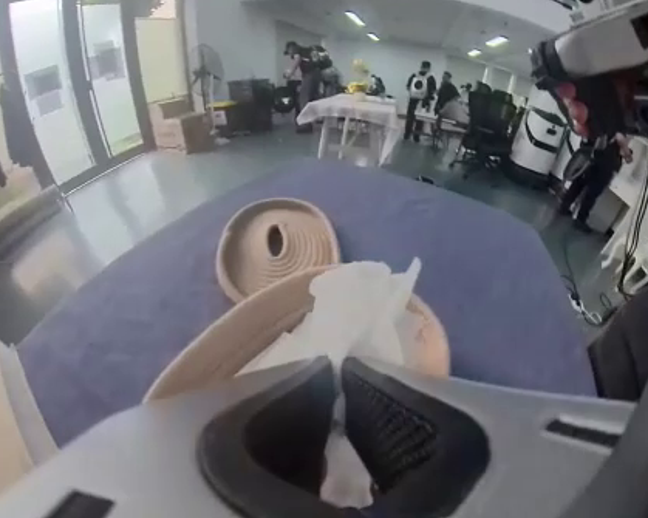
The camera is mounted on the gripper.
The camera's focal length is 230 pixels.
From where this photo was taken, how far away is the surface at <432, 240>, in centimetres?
roughly 36.1 centimetres
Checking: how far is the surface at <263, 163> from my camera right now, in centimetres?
roughly 256.2 centimetres
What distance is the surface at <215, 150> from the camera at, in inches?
roughly 112.2 inches
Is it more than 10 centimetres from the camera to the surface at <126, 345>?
yes
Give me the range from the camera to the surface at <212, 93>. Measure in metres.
roughly 2.818 metres
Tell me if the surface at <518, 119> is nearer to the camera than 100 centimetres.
no
